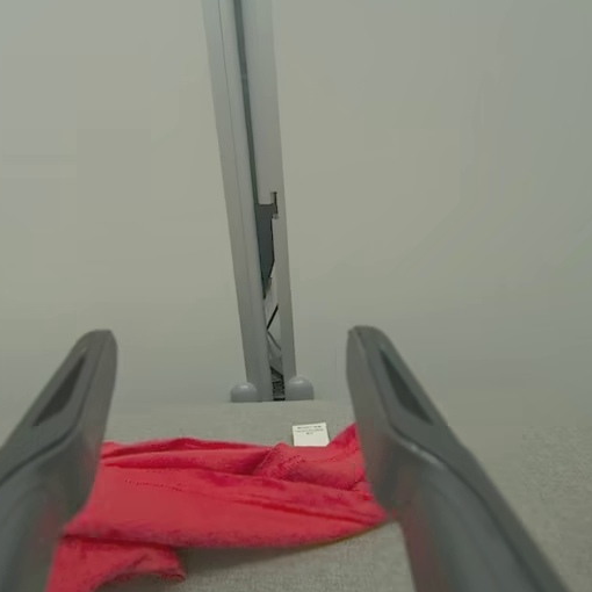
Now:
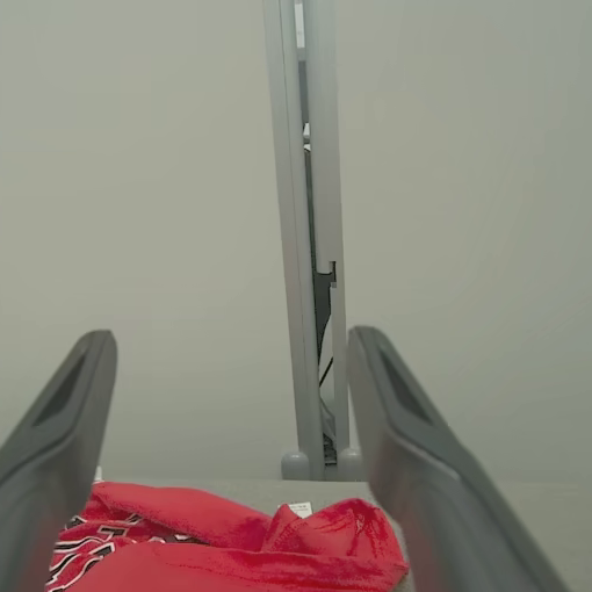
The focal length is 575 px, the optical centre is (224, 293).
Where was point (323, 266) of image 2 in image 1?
[264, 198]
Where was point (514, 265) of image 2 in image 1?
[450, 192]
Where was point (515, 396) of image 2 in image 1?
[452, 320]
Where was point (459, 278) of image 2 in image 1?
[397, 206]
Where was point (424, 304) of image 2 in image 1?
[364, 234]
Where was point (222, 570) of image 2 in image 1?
[160, 477]
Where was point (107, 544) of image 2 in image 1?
hidden
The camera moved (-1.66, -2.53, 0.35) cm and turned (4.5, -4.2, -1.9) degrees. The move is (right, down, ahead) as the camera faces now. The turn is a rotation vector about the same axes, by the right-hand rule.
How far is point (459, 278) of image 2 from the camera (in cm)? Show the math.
Match in image 1: (397, 206)
Lens distortion: small
With the camera's turn undone = (397, 206) rotated by (-4.5, 4.2, 1.9) degrees = (445, 257)
Parallax in y = 257 − 278 = -21 px
Pixels from centre = 257 − 293 = -36 px
Depth = (focal length × move down − pixels from centre × move ahead) ÷ parallax = (575 × (-2.53) − (-36) × 0.35) ÷ (-21) = (-1454.75 − (-12.6)) ÷ (-21) = -1442.15 ÷ (-21) = 68.7 cm
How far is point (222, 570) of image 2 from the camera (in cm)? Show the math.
Match in image 1: (160, 477)
Lens distortion: small
With the camera's turn undone = (160, 477) rotated by (-4.5, 4.2, 1.9) degrees = (194, 525)
Parallax in y = 525 − 570 = -45 px
Pixels from centre = 525 − 293 = 232 px
Depth = (focal length × move down − pixels from centre × move ahead) ÷ parallax = (575 × (-2.53) − 232 × 0.35) ÷ (-45) = (-1454.75 − 81.2) ÷ (-45) = -1535.95 ÷ (-45) = 34.1 cm
